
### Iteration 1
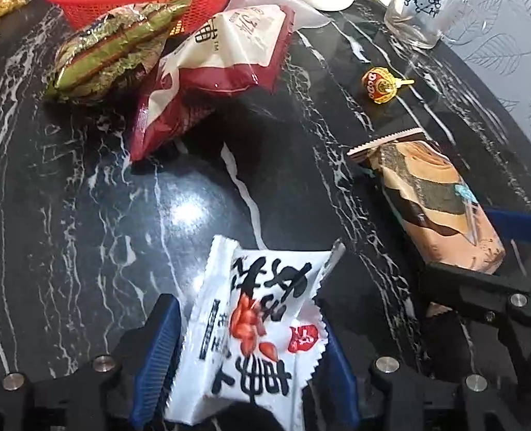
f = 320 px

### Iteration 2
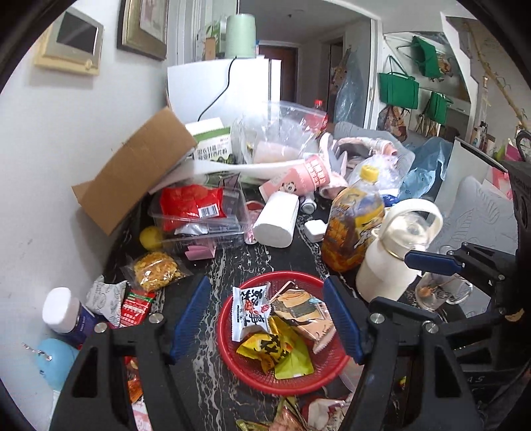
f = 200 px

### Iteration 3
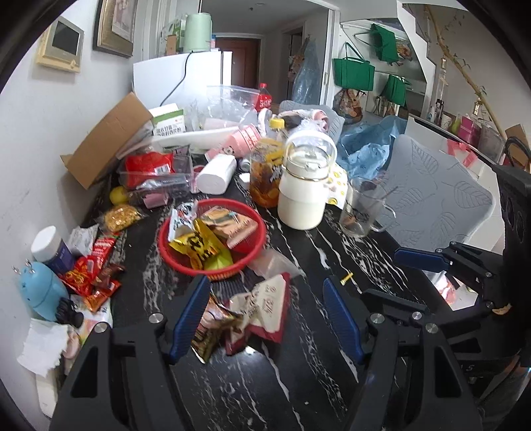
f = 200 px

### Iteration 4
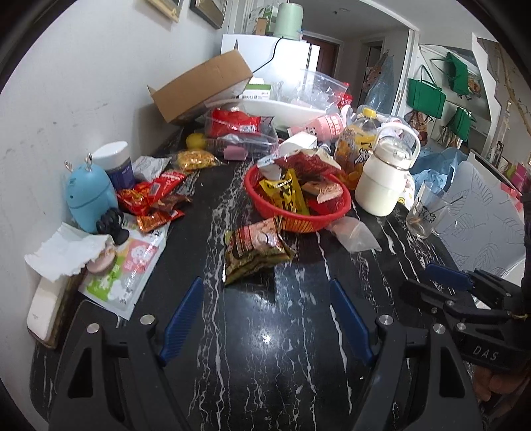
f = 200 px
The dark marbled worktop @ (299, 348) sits 187 mm from the camera.
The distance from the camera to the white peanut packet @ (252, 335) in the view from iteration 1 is 94 mm.
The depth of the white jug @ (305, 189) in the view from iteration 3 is 352 mm.
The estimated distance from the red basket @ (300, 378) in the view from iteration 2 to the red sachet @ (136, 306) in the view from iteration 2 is 286 mm.
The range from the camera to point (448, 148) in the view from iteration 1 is 216 mm.
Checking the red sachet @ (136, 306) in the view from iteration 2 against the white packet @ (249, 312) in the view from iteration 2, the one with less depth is the white packet.
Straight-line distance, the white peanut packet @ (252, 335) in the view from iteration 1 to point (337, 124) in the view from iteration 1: 152 mm.
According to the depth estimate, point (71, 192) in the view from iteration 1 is 141 mm from the camera.
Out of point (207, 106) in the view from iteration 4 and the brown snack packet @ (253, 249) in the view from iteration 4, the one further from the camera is point (207, 106) in the view from iteration 4.
